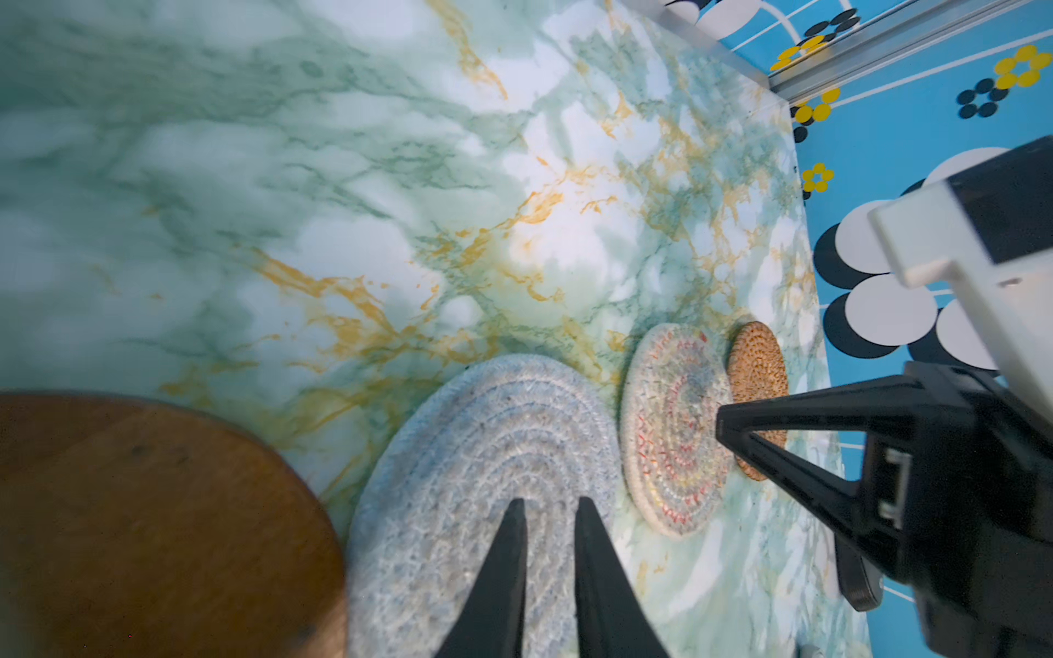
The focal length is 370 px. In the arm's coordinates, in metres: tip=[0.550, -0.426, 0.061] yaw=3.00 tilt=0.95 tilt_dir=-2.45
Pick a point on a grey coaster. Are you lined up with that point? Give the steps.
Grey coaster: pixel (483, 455)
Going straight down, the gripper lands at: (482, 493)
Error right in the image ~ 0.000 m
Error up in the image ~ 0.010 m
Image right, in the arm's axes = (cos(yaw), sin(yaw)) = (cos(3.00), sin(3.00)) = (-0.990, 0.141)
Image up, in the arm's axes = (-sin(yaw), cos(yaw)) = (-0.141, -0.990)
Move = error right * image right + error up * image up = 0.000 * (-0.990, 0.141) + 0.010 * (-0.141, -0.990) = (-0.001, -0.010) m
New position = tip + move = (0.550, -0.426) + (-0.001, -0.010) = (0.549, -0.436) m
Distance to move = sqrt((-0.001)**2 + (-0.010)**2) = 0.010 m
Lined up (within 0.02 m)? 0.010 < 0.02, so yes
